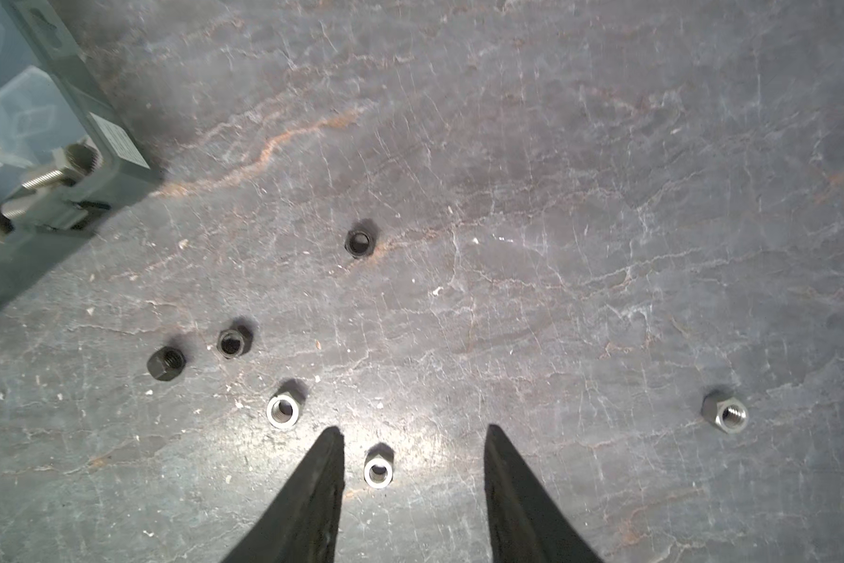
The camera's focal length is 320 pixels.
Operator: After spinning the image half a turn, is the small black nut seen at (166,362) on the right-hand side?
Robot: yes
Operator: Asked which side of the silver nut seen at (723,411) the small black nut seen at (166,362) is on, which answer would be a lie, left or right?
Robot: right
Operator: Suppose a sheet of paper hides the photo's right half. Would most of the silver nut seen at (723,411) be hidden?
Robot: yes
